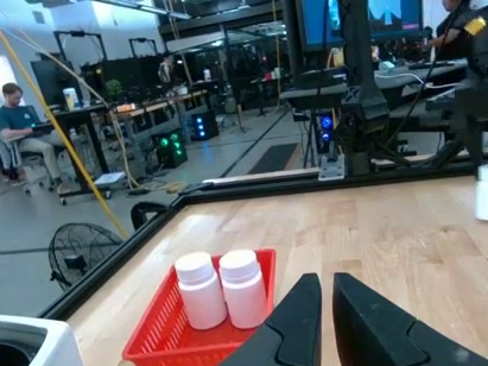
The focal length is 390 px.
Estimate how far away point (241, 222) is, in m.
0.651
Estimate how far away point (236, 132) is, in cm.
509.2
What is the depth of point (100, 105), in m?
3.875
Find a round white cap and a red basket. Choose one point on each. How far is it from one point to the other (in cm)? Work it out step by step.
Round white cap: at (240, 267), depth ≈ 35.7 cm
Red basket: at (166, 339), depth ≈ 35.1 cm
Gap in the image plane ≈ 9.3 cm
Depth gap = 35.7 - 35.1 = 0.6 cm
Total distance = sqrt(gap in the image plane^2 + depth gap^2) = sqrt(9.3^2 + 0.6^2) = 9.3 cm
